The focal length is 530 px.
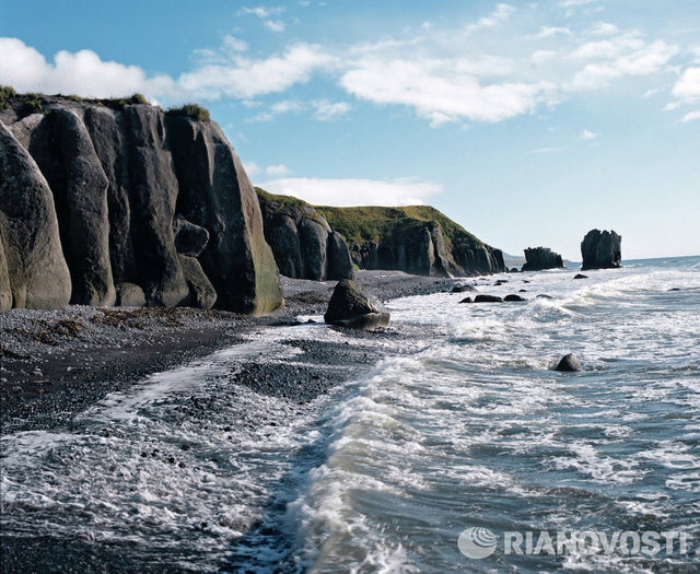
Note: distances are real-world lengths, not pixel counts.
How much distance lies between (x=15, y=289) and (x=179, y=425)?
9679 millimetres

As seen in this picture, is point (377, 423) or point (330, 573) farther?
point (377, 423)

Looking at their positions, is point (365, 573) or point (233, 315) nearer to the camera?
point (365, 573)

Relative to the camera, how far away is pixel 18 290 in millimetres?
14703

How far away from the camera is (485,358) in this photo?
15.1 metres

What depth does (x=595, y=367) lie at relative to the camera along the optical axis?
13523 mm

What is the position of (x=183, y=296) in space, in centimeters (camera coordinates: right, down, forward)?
(-664, 39, 2097)

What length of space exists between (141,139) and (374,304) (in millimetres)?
11193

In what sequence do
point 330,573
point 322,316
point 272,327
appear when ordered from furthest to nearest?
1. point 322,316
2. point 272,327
3. point 330,573

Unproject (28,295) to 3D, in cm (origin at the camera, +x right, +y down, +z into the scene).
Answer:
(-908, 25, 1489)

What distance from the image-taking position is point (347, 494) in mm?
5906

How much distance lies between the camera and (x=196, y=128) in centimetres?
2253

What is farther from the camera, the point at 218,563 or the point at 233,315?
the point at 233,315

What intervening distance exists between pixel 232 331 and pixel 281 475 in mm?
12054

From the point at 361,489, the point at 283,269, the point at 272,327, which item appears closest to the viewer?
the point at 361,489

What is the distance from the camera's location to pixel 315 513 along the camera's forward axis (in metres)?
5.46

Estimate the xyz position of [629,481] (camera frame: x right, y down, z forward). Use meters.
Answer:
(3.47, 2.42, 6.53)

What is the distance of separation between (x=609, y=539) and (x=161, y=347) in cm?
1214

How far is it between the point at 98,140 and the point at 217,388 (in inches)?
534

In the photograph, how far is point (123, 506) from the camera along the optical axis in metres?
5.51

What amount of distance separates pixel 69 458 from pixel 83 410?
207cm

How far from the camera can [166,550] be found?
15.6ft

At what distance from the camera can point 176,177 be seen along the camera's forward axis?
22031 mm
